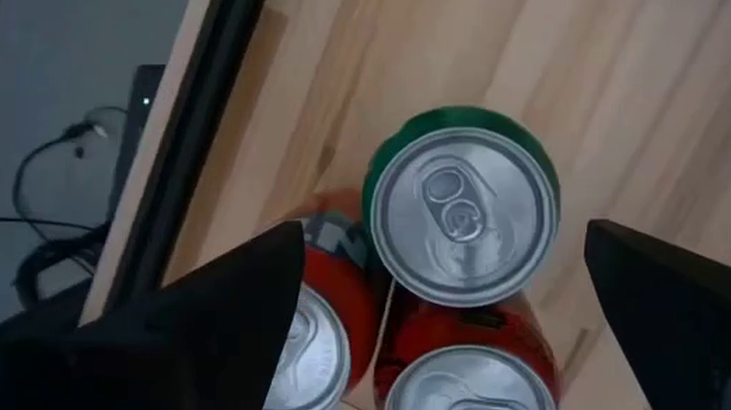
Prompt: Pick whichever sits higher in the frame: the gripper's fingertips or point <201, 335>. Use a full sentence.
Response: In the frame, the gripper's fingertips appear higher than point <201, 335>.

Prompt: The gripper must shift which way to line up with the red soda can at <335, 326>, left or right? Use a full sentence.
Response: With respect to the fingers, the red soda can at <335, 326> is located on the left.

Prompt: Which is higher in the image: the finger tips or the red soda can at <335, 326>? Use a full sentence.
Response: In the image, the finger tips appear higher than the red soda can at <335, 326>.

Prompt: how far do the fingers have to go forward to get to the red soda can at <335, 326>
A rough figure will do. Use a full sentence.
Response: In the pointing direction, the distance still to close between the jaws and the red soda can at <335, 326> is 0.02 metres.

